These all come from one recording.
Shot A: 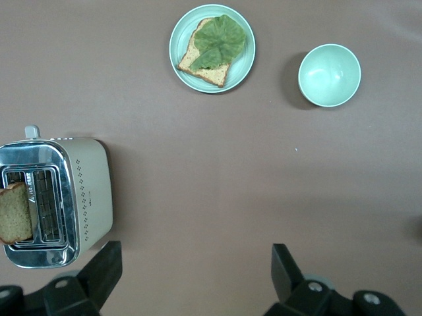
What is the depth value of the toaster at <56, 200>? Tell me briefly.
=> 19.0 inches.
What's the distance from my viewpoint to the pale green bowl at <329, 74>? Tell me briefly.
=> The depth is 23.4 inches.
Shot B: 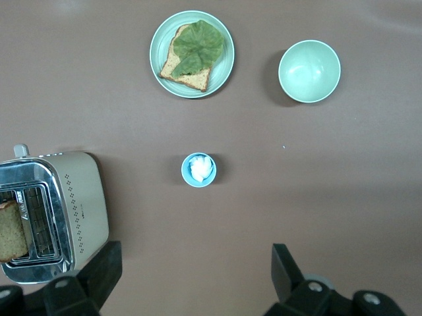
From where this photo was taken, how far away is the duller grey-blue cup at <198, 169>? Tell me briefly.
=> About 24.3 inches from the camera.
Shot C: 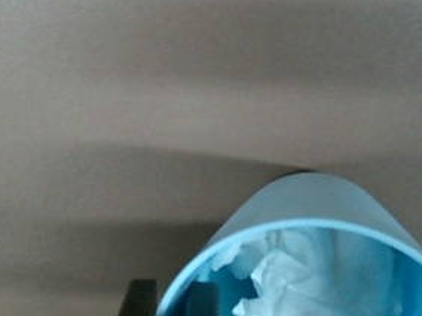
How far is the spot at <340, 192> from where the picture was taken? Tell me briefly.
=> The spot at <340, 192> sits about 7.0 inches away.
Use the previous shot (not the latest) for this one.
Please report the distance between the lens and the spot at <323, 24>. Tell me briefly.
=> 23.5 inches from the camera.
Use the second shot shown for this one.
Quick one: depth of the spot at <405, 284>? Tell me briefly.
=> 25.6 inches, roughly.
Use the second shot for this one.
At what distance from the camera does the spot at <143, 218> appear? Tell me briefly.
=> The spot at <143, 218> sits about 26.1 inches away.
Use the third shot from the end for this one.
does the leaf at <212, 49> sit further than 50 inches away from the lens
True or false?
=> false
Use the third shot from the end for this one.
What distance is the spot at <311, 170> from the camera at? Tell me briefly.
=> Approximately 24.8 inches.
